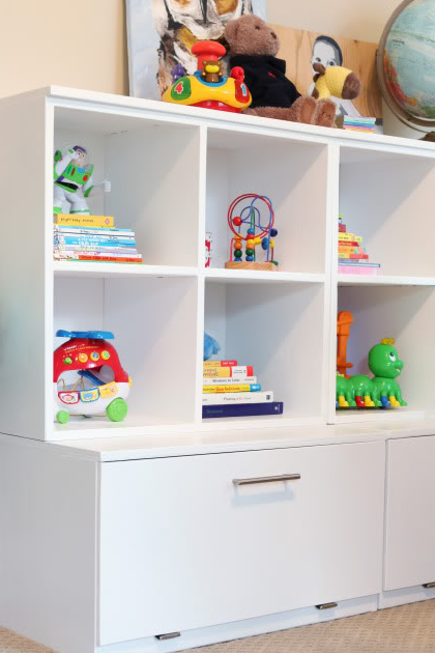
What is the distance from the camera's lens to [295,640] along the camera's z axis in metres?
2.36

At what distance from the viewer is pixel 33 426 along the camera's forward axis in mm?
2326

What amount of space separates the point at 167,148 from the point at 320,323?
0.57m

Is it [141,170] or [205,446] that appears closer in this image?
[205,446]

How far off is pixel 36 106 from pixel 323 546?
113 cm

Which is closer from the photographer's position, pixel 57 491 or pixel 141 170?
pixel 57 491

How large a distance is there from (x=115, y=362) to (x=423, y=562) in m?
0.90

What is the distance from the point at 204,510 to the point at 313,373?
0.62 m

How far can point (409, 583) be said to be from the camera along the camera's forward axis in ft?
8.71

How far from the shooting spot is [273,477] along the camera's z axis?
7.82 feet

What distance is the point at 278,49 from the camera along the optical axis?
2.90 meters

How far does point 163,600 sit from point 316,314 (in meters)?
0.88

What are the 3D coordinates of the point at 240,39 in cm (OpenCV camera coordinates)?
(6, -71, 283)

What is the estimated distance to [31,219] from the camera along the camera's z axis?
91.5 inches

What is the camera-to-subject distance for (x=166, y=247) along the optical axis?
259 cm

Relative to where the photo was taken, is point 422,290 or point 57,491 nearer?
point 57,491

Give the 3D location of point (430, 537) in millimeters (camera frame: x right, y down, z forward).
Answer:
(525, 519, 2694)

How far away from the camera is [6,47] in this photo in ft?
8.76

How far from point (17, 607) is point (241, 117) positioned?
1.20 metres

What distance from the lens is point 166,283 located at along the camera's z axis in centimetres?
258

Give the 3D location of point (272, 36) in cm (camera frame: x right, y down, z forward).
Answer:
(14, -72, 283)
